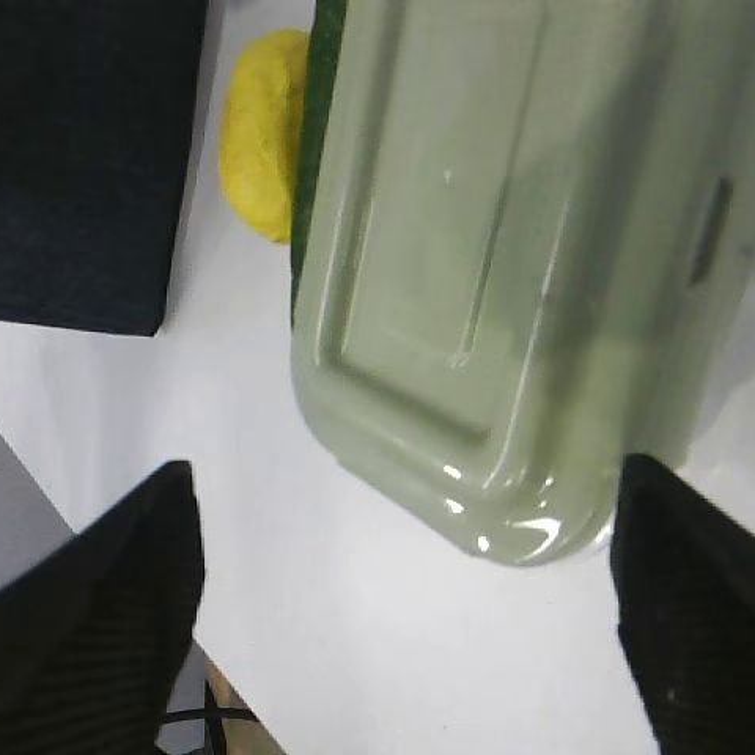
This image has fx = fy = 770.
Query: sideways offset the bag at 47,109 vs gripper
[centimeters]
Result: Left 13.7 centimeters.
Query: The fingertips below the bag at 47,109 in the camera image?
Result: Yes.
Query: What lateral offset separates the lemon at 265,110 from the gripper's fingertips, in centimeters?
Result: Left 4.0 centimeters.
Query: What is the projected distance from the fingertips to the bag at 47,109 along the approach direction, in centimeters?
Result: 22.7 centimeters.
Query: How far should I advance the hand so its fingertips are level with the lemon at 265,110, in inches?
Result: 6.2 inches.
